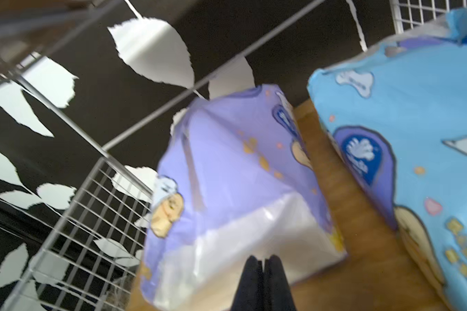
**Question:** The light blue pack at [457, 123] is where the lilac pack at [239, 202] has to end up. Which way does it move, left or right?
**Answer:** Right.

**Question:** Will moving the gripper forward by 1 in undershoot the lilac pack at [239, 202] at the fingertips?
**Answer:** No.

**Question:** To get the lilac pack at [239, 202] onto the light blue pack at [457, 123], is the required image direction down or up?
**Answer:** Up.

